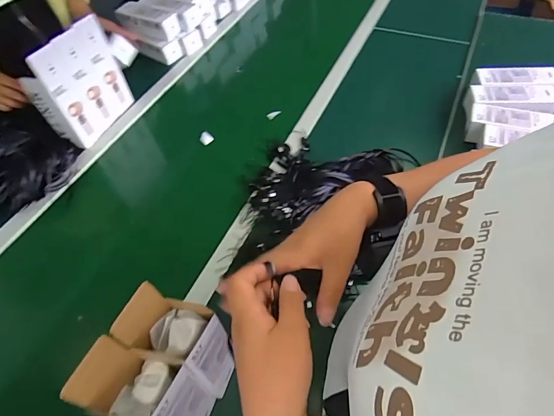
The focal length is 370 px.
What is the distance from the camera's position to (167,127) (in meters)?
1.374

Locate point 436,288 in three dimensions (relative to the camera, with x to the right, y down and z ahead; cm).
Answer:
(9.6, 4.9, 22.3)

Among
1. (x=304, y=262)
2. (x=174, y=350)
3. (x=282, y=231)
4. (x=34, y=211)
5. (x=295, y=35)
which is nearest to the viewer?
(x=304, y=262)

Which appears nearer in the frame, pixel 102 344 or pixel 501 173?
pixel 501 173

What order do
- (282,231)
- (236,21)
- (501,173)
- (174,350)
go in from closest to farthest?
1. (501,173)
2. (174,350)
3. (282,231)
4. (236,21)

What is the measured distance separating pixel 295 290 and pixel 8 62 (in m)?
1.028

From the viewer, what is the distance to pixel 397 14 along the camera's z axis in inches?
49.75

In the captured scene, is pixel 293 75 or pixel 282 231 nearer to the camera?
pixel 282 231

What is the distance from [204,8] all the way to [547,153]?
3.933 feet

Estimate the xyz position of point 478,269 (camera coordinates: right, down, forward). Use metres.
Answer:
(0.115, 0.035, 0.209)

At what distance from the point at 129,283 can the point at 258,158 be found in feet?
1.701

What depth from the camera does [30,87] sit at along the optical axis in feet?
2.593

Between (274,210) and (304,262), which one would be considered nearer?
(304,262)

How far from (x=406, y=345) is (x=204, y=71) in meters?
1.290

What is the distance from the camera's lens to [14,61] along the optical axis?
0.950m

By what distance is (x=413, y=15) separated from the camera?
4.242ft

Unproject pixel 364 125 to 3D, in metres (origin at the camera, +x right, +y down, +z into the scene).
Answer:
(0.360, -0.342, 1.503)

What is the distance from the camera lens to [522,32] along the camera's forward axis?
4.079 feet

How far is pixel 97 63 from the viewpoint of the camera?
34.87 inches

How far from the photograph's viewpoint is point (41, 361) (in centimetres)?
96.2

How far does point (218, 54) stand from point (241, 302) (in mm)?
1201

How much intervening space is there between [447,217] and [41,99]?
2.860 ft

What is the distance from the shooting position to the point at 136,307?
426mm
